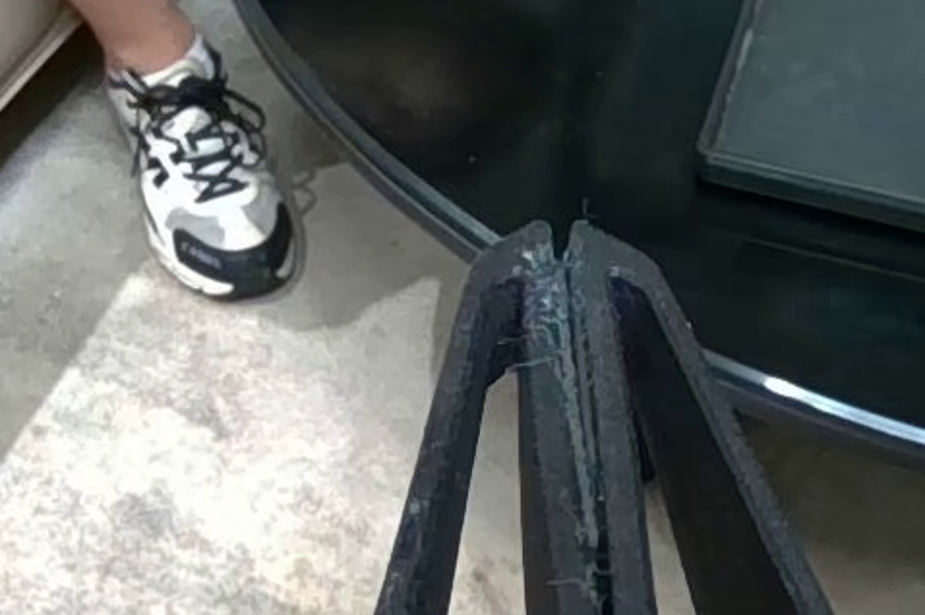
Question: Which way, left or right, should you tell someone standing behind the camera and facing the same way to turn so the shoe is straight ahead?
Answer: left

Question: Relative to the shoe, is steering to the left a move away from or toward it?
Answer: toward

